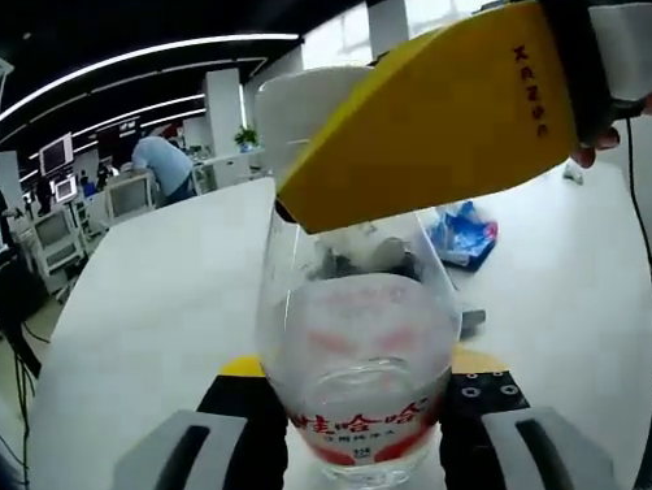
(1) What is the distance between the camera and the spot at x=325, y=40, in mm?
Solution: 3419 mm
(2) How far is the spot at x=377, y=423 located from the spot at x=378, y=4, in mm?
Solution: 3840 mm
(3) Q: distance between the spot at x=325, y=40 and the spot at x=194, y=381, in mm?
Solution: 4593 mm
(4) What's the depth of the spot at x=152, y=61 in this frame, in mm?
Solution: 3252 mm
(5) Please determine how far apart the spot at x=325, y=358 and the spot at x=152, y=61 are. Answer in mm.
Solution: 5441 mm
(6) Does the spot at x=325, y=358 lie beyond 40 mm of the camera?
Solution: yes
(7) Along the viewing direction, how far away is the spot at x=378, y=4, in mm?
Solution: 2379 mm
